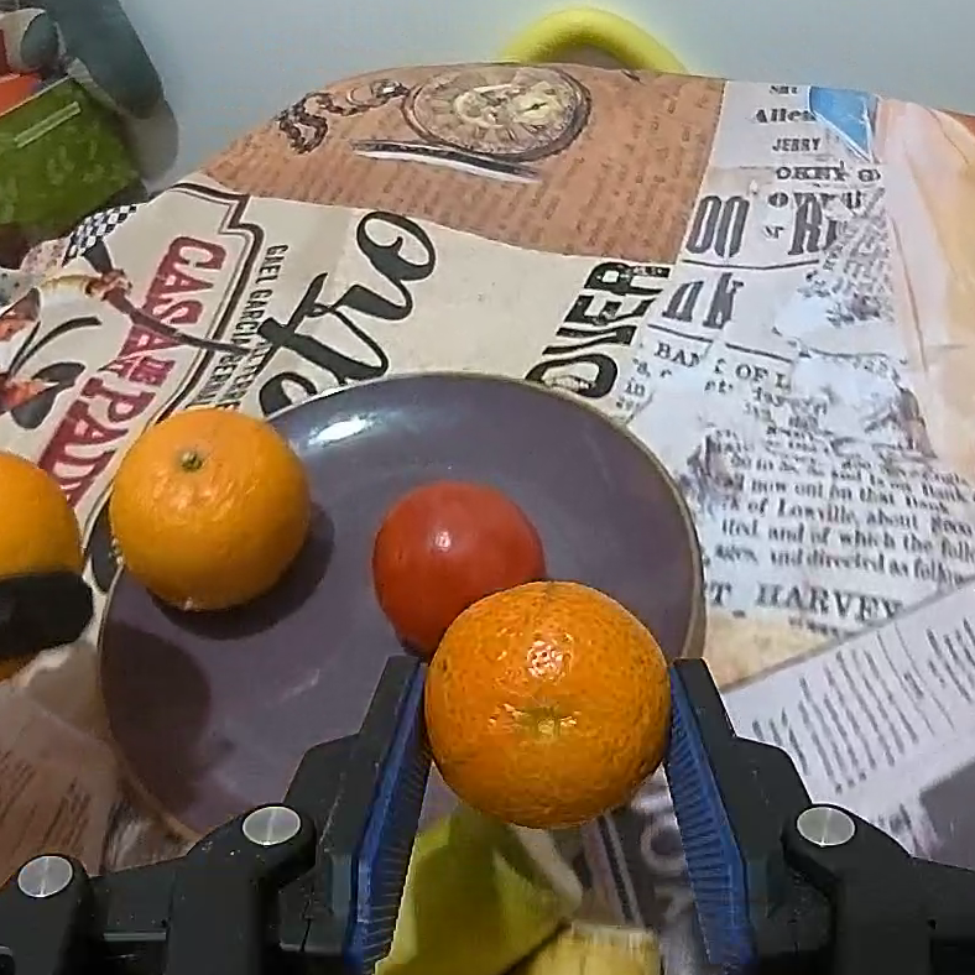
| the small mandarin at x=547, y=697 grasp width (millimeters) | 35 |
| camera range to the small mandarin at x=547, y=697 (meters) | 0.098 |
